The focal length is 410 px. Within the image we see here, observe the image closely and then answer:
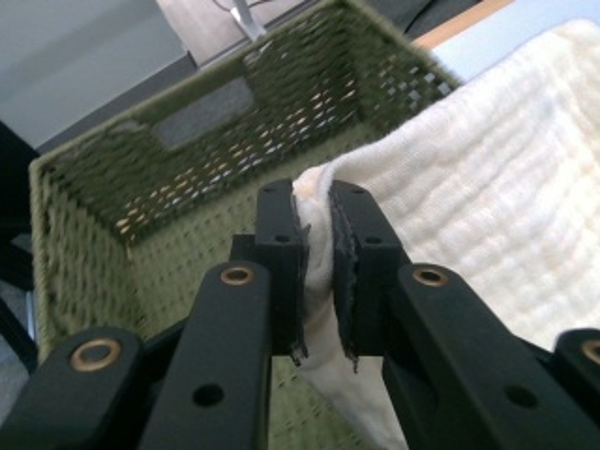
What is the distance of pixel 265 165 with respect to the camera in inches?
14.73

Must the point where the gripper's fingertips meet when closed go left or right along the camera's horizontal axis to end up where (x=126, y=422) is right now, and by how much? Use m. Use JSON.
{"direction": "left", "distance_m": 0.029}

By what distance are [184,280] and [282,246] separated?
27.2 centimetres

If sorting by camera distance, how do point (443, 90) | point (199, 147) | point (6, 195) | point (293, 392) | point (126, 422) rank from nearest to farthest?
point (126, 422)
point (443, 90)
point (293, 392)
point (199, 147)
point (6, 195)

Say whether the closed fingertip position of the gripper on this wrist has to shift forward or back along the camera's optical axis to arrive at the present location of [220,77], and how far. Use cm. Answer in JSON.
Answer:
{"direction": "forward", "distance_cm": 18.3}

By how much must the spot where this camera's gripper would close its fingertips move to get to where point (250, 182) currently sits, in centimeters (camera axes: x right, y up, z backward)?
(-5.1, 4.0, -25.8)

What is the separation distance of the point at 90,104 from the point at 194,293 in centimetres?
147.7

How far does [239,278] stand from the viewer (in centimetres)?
7.8

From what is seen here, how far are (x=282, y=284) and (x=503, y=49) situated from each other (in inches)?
15.42

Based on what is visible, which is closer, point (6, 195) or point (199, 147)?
point (199, 147)

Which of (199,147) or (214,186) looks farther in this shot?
(214,186)

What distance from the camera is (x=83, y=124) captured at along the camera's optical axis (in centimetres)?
155.0

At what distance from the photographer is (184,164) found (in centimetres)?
33.9

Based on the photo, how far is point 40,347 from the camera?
0.201 m

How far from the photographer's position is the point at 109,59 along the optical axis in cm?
143.2

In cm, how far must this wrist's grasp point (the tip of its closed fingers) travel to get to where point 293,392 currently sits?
18.7

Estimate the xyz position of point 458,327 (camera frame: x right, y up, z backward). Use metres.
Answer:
(0.025, -0.016, -0.064)

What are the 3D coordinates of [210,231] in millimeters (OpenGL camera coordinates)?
(-78, -6, -353)

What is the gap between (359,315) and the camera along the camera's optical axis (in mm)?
86

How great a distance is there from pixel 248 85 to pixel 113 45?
137.2cm

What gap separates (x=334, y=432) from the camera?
0.812ft

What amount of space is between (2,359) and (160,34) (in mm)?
1163

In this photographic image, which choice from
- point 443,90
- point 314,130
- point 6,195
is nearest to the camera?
point 443,90

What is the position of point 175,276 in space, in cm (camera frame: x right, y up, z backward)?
(-10.6, -4.4, -34.0)

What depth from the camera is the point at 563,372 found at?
62 millimetres

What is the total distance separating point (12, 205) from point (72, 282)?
101.6cm

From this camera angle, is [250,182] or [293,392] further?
[250,182]
